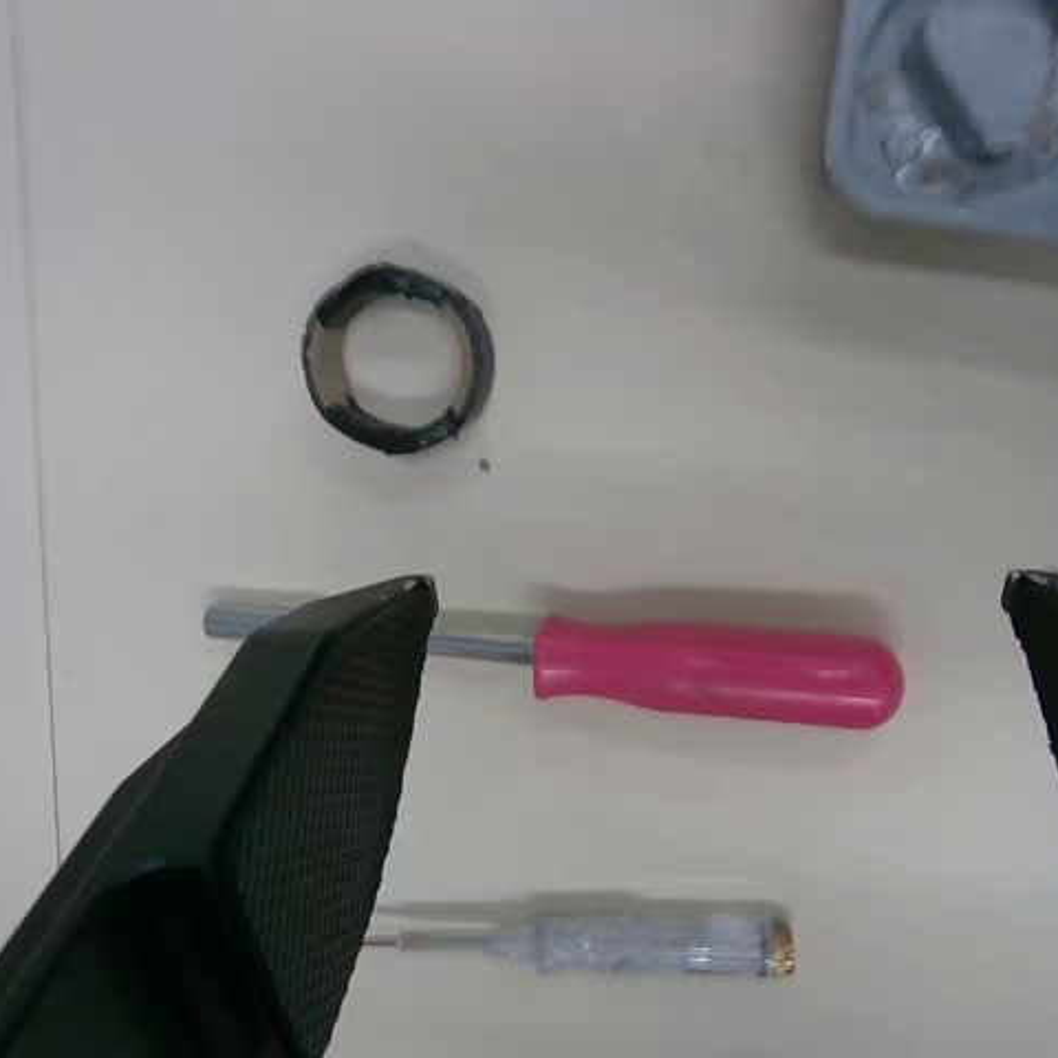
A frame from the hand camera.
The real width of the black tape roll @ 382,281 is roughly 2.0in.
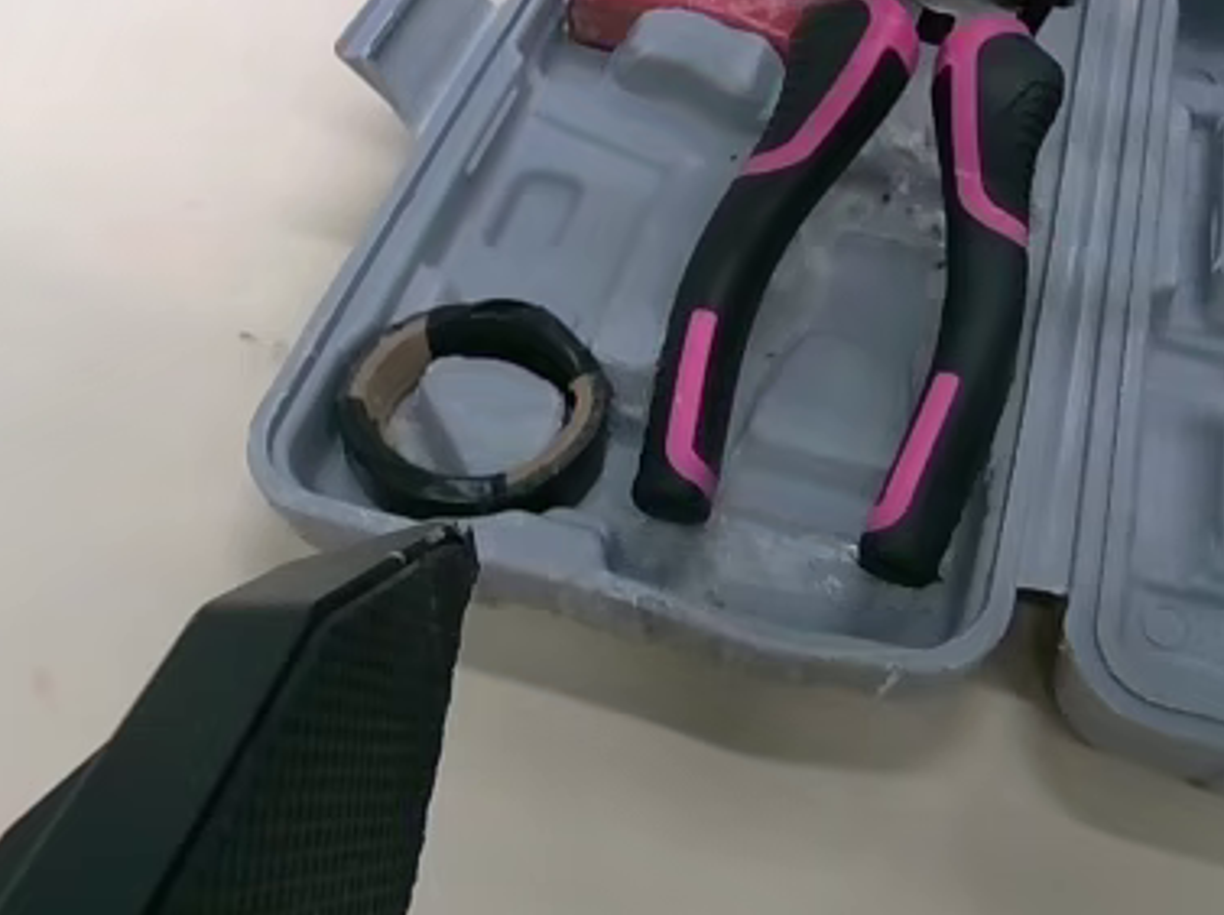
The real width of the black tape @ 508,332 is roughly 1.7in.
